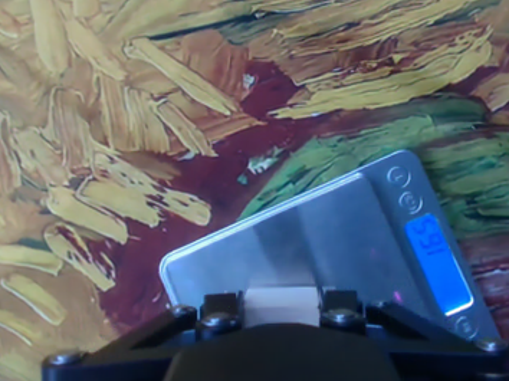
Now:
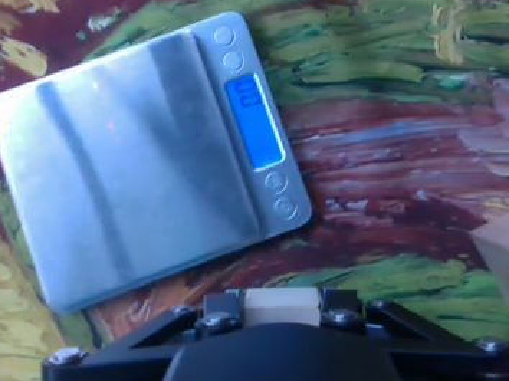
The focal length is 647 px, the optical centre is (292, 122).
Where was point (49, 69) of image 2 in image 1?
[213, 218]
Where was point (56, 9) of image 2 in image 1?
[214, 153]
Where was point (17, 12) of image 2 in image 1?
[174, 159]
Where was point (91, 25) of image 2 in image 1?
[251, 167]
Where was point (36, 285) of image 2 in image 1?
out of view
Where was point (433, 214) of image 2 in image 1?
out of view
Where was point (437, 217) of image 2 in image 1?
out of view
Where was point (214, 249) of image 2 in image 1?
out of view
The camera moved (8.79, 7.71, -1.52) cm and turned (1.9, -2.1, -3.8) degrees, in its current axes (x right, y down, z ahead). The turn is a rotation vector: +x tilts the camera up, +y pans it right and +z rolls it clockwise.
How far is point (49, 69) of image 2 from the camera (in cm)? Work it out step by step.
Same point in image 1: (213, 218)
Lens distortion: small
With the camera's turn undone = (213, 218) rotated by (-1.9, 2.1, 3.8) degrees = (230, 235)
Shift in x = 230 − 49 = 181 px
Pixels from centre = 230 − 292 = -62 px
Depth = (focal length × move right − pixels from centre × move ahead) ÷ shift = (647 × 8.79 − (-62) × (-1.52)) ÷ 181 = (5687.13 − 94.24) ÷ 181 = 5592.89 ÷ 181 = 30.9 cm
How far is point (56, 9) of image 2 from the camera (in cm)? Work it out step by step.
Same point in image 1: (214, 153)
Lens distortion: small
With the camera's turn undone = (214, 153) rotated by (-1.9, 2.1, 3.8) degrees = (235, 170)
Shift in x = 235 − 56 = 179 px
Pixels from centre = 235 − 292 = -57 px
Depth = (focal length × move right − pixels from centre × move ahead) ÷ shift = (647 × 8.79 − (-57) × (-1.52)) ÷ 179 = (5687.13 − 86.64) ÷ 179 = 5600.49 ÷ 179 = 31.3 cm
